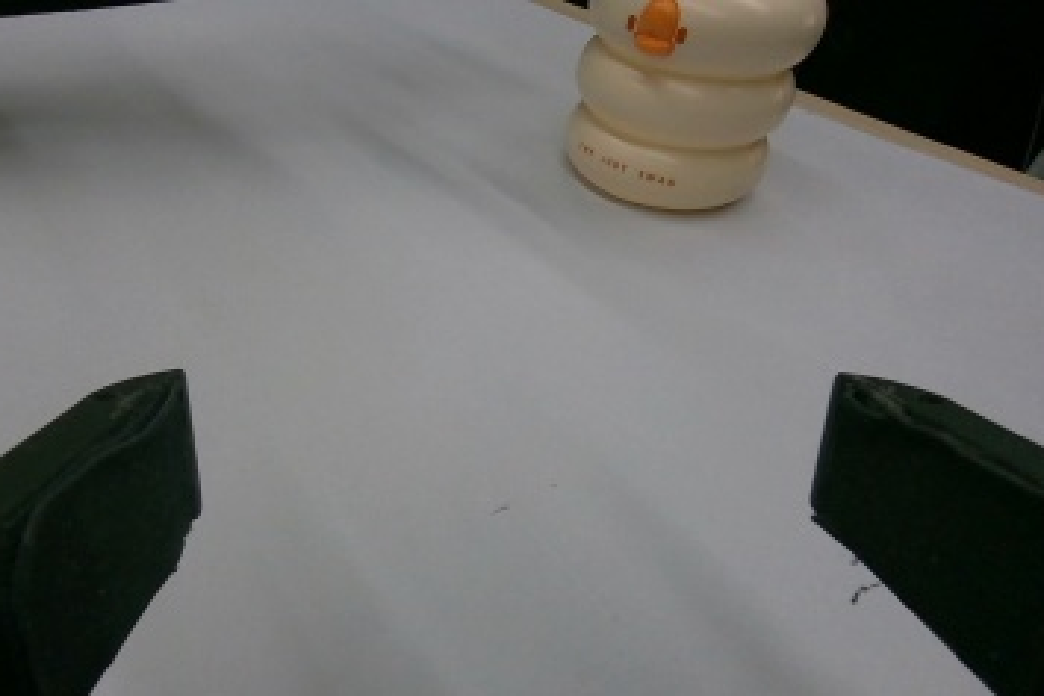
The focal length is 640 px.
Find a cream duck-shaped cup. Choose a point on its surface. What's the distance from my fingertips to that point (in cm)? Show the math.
Where the fingertips would meet: at (500, 390), depth ≈ 11.2 cm
Cream duck-shaped cup: at (688, 60), depth ≈ 26.2 cm
Forward = object depth - fingertip depth = 26.2 - 11.2 = 15.0 cm
Right of the fingertips ≈ 8.9 cm
Down from the fingertips ≈ -12.7 cm
Straight-line distance = √(forward² + right² + down²) = √(15.0² + 8.9² + (-12.7)²) = 21.6 cm
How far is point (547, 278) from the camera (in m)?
0.270
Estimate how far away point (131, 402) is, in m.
0.077
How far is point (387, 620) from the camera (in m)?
0.159
